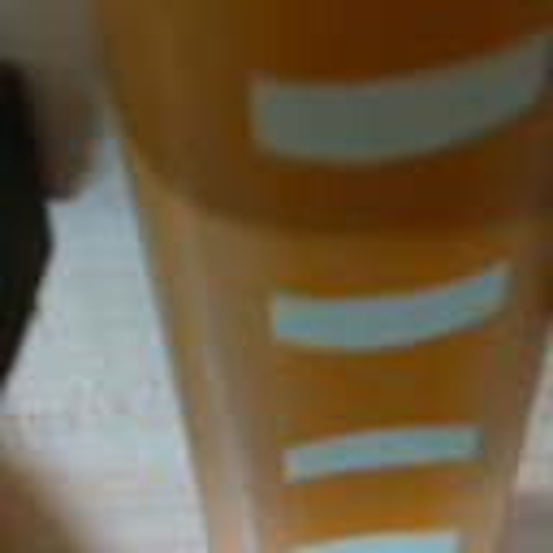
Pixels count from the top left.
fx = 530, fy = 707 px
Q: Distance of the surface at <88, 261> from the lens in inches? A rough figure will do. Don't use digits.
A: three inches
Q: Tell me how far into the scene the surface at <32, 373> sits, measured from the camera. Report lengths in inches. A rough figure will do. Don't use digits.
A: three inches
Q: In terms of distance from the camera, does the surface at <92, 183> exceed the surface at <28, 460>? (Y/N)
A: N
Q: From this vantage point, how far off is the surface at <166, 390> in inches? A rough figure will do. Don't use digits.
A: three inches
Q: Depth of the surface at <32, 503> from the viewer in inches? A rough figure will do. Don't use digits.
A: four inches
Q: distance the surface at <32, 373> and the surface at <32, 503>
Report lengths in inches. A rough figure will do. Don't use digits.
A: one inch
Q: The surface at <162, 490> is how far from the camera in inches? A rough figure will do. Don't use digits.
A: four inches
